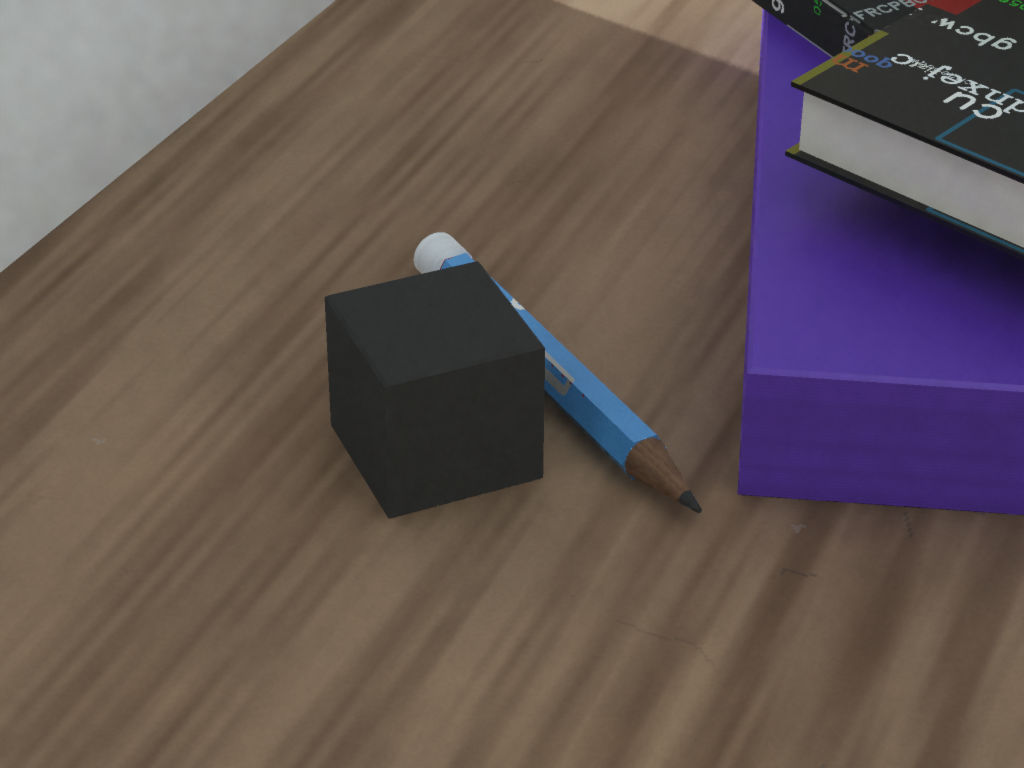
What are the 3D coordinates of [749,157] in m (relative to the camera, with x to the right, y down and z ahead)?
(0.049, -0.047, 0.495)

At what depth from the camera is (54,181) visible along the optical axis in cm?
46.7

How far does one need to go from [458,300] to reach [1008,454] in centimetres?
9.5

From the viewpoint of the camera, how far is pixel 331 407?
0.415 m

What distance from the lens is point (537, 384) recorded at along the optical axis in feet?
1.292

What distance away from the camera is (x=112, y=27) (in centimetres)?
47.1

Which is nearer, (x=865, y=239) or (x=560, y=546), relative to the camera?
(x=560, y=546)

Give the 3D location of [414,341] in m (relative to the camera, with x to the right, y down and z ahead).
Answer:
(-0.016, -0.007, 0.390)

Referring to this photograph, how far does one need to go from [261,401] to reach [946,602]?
12.7 centimetres

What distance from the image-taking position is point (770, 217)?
0.425m

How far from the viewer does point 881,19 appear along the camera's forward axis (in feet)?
1.521

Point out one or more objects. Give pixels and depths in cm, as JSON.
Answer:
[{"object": "block", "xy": [435, 388], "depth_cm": 38.5}]

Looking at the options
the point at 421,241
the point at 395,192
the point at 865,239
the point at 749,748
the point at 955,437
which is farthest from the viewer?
the point at 395,192

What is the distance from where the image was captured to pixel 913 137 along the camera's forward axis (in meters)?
0.398

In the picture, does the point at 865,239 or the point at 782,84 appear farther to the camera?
the point at 782,84

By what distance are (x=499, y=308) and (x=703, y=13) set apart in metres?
0.172

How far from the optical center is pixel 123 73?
1.571 feet
